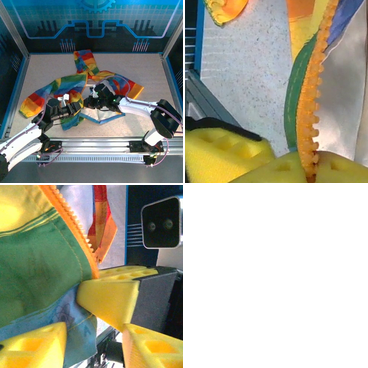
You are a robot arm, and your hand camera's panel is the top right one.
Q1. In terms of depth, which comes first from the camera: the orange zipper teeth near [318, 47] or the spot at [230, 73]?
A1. The orange zipper teeth near [318, 47], it seems.

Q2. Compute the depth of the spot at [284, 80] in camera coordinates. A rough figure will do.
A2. It's roughly 33 cm from the lens.

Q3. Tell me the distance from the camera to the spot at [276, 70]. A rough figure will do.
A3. Its depth is about 34 cm.

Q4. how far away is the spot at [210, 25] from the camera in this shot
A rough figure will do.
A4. Close to 51 cm.

